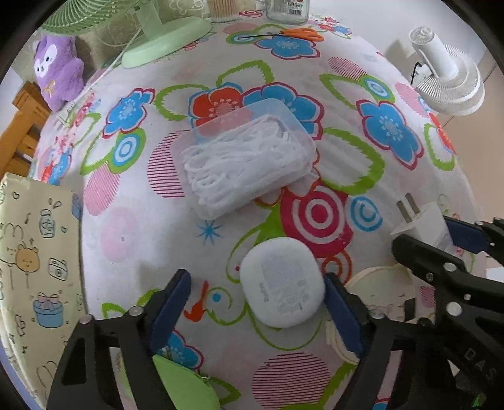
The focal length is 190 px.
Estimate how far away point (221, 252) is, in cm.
12.5
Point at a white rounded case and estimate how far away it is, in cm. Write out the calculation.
Pixel: (282, 282)
Endpoints: (246, 299), (318, 265)
Size in the image = √((318 - 246)² + (299 - 265)²) = 80 px
Physical size ≈ 4.5 cm
Distance from the camera = focal length × physical size / size in the image = 190 × 4.5 / 80 = 10.7 cm
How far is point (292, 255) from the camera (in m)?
0.103
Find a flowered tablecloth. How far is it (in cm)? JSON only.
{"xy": [314, 94], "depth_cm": 15.1}
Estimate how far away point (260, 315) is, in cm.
10.1
